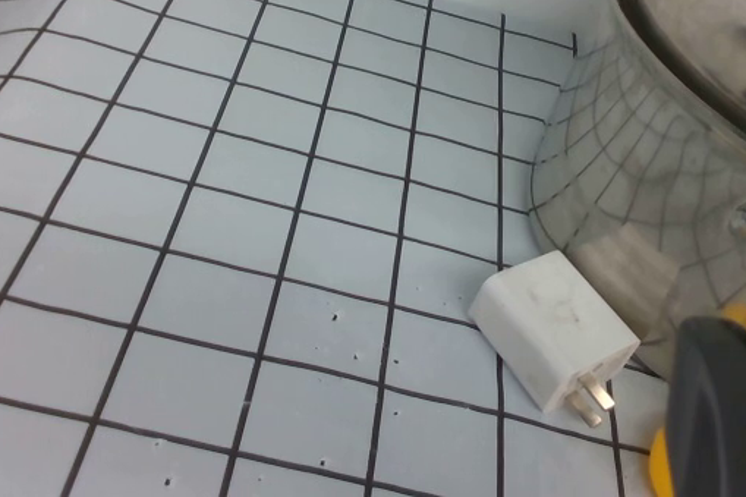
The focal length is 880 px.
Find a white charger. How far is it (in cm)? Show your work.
Location: (556, 329)
Edge pixels: (516, 376), (601, 299)
Apparent size = √((601 - 516)² + (376 - 299)²) = 115 px
Actual size ≈ 5.0 cm
Distance from the camera = focal length × actual size / apparent size = 880 × 5.0 / 115 = 38.3 cm
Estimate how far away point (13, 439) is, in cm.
30.3
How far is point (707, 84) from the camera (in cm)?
32.5
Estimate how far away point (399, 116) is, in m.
0.49
